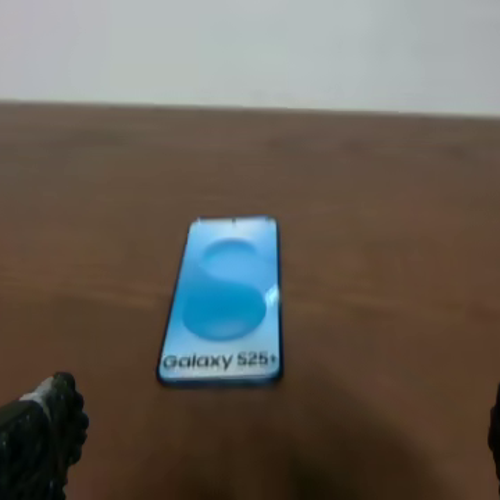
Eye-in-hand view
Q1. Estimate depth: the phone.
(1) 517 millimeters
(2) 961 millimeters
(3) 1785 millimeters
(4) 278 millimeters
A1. (4) 278 millimeters

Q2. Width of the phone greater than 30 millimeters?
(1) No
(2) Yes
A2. (2) Yes

